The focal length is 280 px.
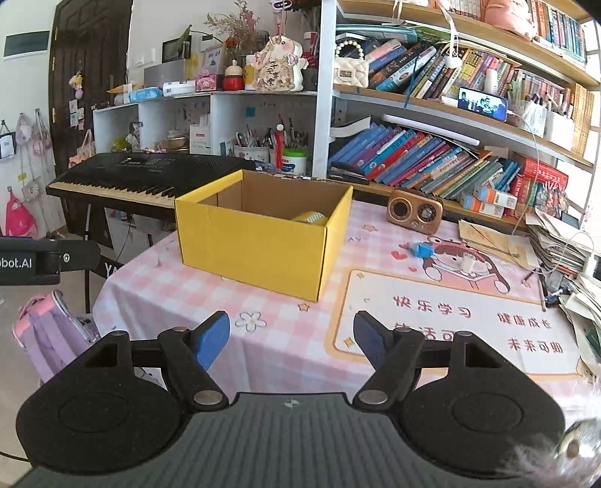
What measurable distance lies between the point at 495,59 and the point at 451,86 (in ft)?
0.638

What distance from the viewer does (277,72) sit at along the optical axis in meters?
0.691

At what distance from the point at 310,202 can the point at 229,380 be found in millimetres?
359

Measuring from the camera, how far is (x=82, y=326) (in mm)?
819

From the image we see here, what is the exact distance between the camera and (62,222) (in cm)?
196.3

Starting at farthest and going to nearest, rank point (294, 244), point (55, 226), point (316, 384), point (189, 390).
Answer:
point (55, 226) → point (294, 244) → point (316, 384) → point (189, 390)

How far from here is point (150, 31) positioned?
1002 millimetres

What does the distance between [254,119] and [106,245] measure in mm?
1561

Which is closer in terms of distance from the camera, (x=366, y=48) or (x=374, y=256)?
(x=374, y=256)

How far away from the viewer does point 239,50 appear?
842 mm

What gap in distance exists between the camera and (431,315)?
37.6 cm

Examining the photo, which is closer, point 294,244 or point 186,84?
point 294,244

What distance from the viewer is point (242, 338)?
0.329 meters

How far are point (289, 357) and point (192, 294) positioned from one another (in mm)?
171

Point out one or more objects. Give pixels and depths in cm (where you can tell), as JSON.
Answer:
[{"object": "tape roll", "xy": [310, 217]}, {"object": "yellow box", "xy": [255, 247], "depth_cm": 38.2}, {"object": "worktop", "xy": [431, 300], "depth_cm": 40.4}]

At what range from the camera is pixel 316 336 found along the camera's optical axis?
0.338 m

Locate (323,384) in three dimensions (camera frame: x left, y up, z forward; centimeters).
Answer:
(-4.1, -16.5, 31.2)

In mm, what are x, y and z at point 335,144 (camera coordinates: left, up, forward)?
(-147, 336, 850)
